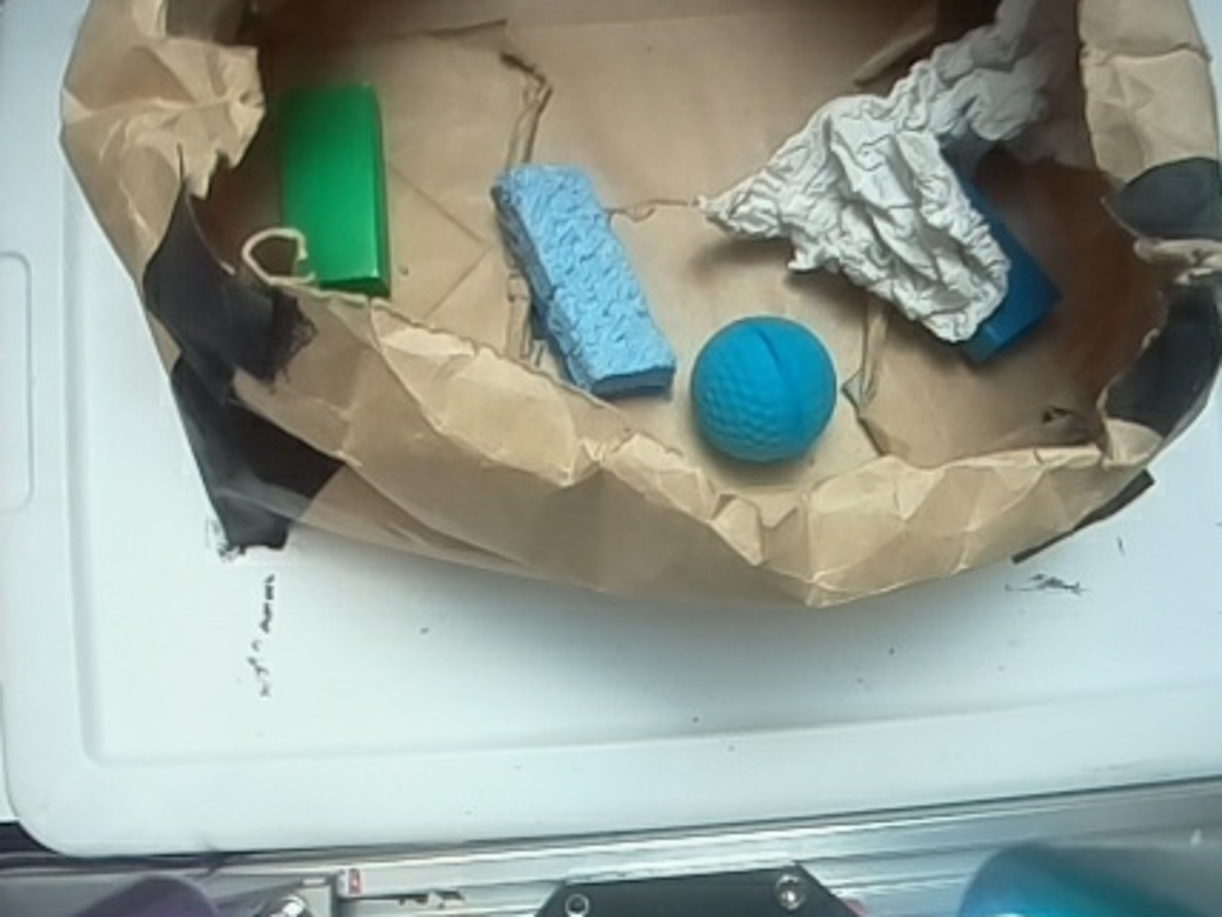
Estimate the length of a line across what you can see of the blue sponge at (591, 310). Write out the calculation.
True size ≈ 7.4 cm
Edges: (524, 167), (629, 392)
Apparent size = √((629 - 524)² + (392 - 167)²) = 248 px
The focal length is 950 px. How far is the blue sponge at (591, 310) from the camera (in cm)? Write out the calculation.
Depth = focal length × true size / apparent size = 950 × 7.4 / 248 = 28.3 cm
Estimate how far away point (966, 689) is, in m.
0.288
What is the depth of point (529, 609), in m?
0.290
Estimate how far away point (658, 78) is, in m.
0.293
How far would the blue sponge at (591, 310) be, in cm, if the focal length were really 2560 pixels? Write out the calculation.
Depth = focal length × true size / apparent size = 2560 × 7.4 / 248 = 76.4 cm
